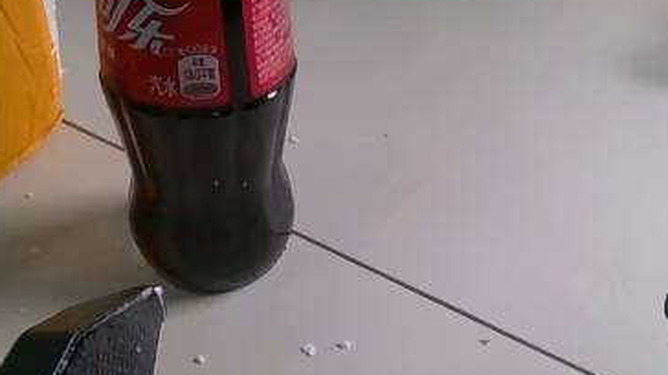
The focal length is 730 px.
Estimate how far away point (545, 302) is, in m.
0.248
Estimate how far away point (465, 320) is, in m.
0.232
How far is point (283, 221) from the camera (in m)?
0.256
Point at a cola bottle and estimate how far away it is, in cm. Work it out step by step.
Location: (197, 63)
Edges: (99, 62), (293, 51)
Apparent size = sqrt((293 - 99)^2 + (62 - 51)^2) = 194 px
Physical size: about 5.3 cm
Distance = focal length * physical size / apparent size = 730 * 5.3 / 194 = 19.9 cm
